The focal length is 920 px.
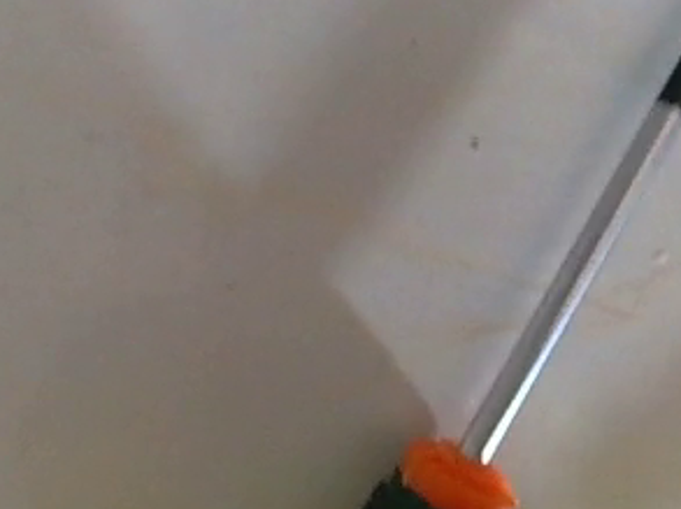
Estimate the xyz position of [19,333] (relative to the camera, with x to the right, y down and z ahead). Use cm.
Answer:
(-2.9, 0.7, 8.3)

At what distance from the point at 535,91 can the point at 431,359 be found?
25 millimetres

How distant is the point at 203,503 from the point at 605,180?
0.156 feet

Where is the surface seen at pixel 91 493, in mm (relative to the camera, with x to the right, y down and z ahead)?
(-24, 23, 86)

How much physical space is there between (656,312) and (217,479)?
0.04 meters

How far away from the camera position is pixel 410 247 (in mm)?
82

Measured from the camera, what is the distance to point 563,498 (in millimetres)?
87

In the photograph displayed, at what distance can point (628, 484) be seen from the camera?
0.284ft

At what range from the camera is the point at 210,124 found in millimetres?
80

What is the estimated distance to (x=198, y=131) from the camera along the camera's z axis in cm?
8.0

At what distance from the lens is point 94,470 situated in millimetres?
85

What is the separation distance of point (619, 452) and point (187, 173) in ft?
0.16

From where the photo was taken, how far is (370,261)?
0.270ft

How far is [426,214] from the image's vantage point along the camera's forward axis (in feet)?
0.27

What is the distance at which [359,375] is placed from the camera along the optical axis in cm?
8.4

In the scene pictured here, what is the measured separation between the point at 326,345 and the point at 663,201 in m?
0.03

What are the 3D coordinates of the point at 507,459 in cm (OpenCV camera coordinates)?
(1.6, 1.9, 8.6)
